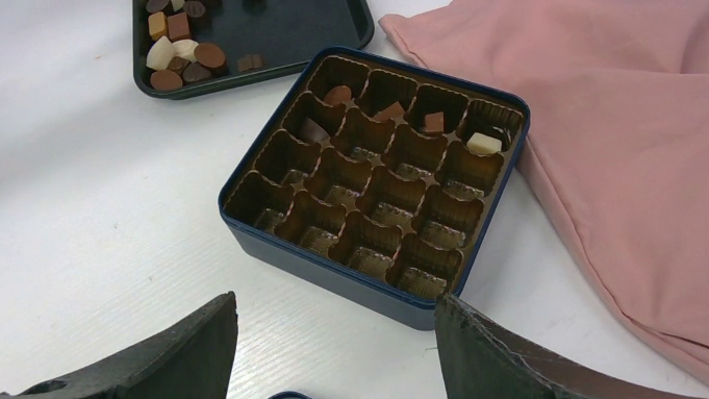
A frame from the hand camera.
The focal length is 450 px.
Input: What is the lateral distance, with direction, from the gripper tips to the black tray @ (284,30)? No need to be exact.
Output: 6 cm left.
Input: Would moving the gripper 50 cm in its pointing direction leave it still before the black tray @ (284,30)?
Output: Nope.
Input: Left or right of the claw is the chocolate @ (165,78)?
Output: Left.
